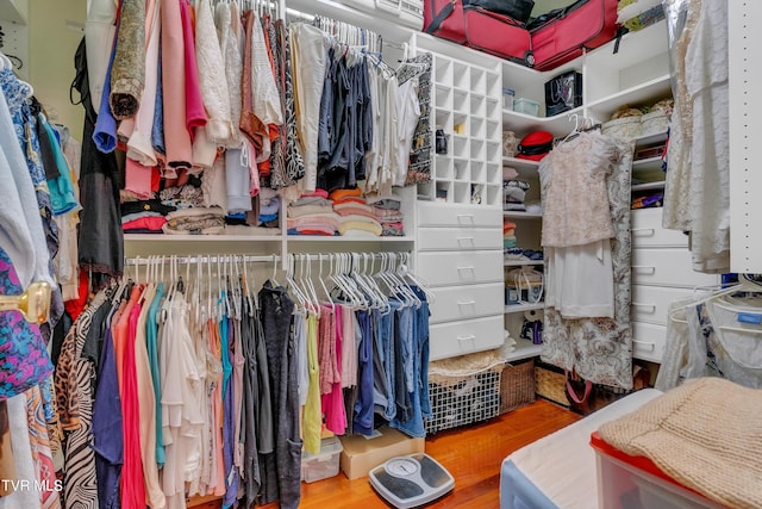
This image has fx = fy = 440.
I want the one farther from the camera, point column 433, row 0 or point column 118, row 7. point column 433, row 0
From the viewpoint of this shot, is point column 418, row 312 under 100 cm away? no
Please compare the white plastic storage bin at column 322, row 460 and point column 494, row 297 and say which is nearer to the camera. the white plastic storage bin at column 322, row 460
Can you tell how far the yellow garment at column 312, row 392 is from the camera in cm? 199 cm
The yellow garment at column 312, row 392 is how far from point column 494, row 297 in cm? 124 cm
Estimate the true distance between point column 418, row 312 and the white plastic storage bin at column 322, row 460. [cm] 86 cm
